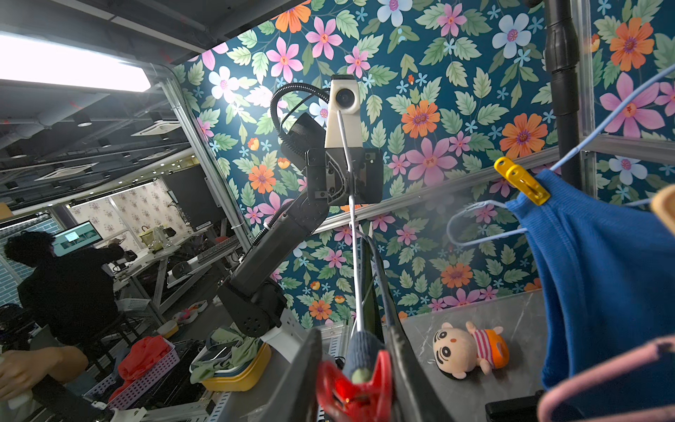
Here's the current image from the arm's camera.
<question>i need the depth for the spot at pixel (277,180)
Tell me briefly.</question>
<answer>Depth: 75.4 cm.</answer>
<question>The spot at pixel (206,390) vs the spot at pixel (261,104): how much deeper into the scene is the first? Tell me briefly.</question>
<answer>15.2 cm behind.</answer>
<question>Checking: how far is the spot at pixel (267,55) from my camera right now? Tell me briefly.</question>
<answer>Estimated at 64.3 cm.</answer>
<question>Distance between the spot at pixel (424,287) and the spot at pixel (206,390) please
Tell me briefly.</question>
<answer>Approximately 84.2 cm.</answer>
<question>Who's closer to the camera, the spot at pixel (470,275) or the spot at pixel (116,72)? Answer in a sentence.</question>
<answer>I'd say the spot at pixel (116,72).</answer>
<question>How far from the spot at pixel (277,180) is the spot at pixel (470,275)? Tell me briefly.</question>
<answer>Roughly 69.7 cm.</answer>
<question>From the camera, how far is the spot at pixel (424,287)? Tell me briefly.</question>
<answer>Around 82.9 cm.</answer>
